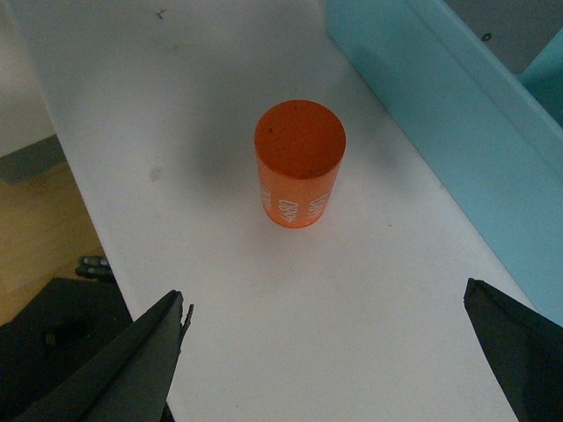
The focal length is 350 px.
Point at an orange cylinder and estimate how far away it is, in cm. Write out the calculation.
Pixel: (300, 136)
Opposite edges: (258, 163), (339, 163)
Apparent size = 339 - 258 = 81 px
Actual size ~ 3.9 cm
Depth = focal length * actual size / apparent size = 350 * 3.9 / 81 = 16.9 cm
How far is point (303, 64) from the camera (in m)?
0.294
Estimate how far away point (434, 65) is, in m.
0.193
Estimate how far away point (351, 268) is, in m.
0.240
